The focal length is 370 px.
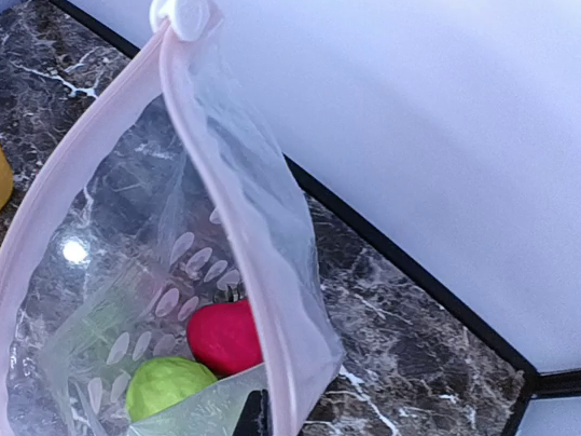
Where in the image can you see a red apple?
(223, 335)

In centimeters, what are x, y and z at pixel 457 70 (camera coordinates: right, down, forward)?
(13.9, -12.0, 26.8)

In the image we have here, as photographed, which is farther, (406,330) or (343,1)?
(406,330)

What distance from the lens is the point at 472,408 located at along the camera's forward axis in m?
0.393

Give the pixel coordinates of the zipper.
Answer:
(66,174)

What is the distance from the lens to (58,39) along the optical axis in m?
0.480

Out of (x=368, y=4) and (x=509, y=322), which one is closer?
(x=368, y=4)

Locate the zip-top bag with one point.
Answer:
(245, 206)

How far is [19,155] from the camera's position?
0.390 metres

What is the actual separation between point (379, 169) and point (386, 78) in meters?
0.115

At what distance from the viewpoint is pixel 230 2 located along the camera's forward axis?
35.6 cm

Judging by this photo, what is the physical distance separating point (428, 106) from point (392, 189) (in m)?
0.124

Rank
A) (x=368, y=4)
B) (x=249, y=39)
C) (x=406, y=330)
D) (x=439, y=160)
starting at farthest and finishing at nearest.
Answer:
(x=406, y=330), (x=249, y=39), (x=439, y=160), (x=368, y=4)

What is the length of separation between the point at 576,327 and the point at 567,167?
22.9cm

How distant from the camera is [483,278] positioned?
1.341ft

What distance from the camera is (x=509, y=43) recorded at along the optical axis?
22.3 cm

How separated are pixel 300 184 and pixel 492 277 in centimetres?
26.9

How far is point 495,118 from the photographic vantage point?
0.899 ft

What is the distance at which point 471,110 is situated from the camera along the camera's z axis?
285mm

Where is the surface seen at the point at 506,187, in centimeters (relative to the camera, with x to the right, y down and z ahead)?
(20.6, -2.9, 31.1)
